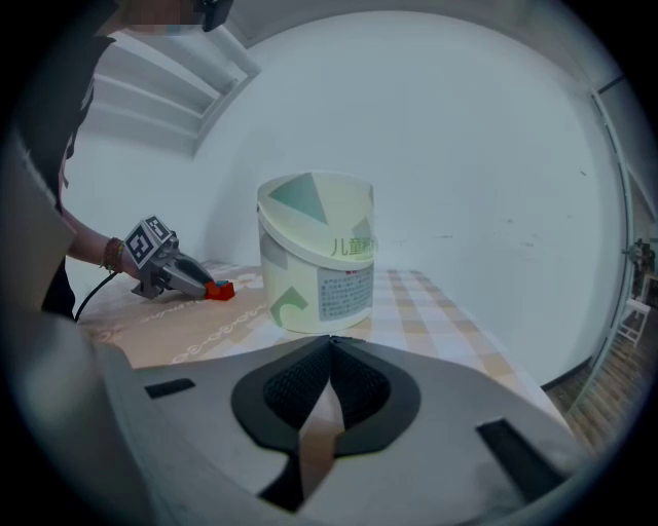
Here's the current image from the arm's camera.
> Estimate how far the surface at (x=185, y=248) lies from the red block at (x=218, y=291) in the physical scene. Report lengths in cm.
89.8
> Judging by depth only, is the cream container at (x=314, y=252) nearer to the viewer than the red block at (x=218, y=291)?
Yes.
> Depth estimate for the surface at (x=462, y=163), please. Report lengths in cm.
37.6
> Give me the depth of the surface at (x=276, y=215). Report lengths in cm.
16.4
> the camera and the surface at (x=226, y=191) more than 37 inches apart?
No.
